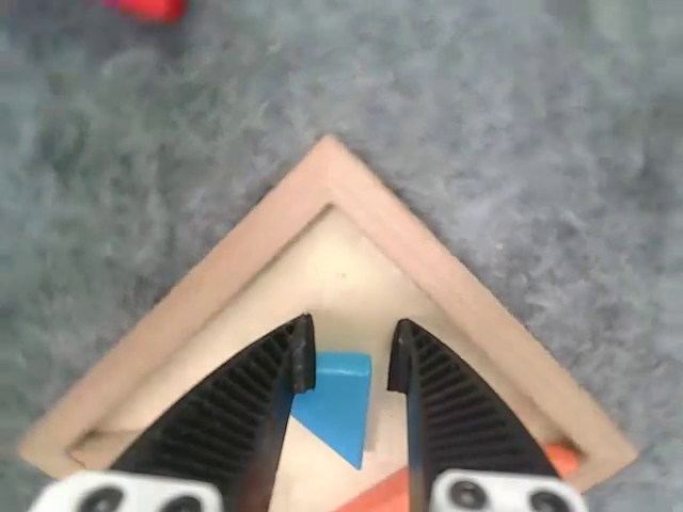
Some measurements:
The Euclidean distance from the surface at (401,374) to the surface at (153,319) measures 2.4 inches.
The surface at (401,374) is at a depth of 4.5 inches.
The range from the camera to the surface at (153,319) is 4.5 inches.
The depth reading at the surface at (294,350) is 4.5 inches.
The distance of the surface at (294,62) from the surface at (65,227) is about 2.5 inches.
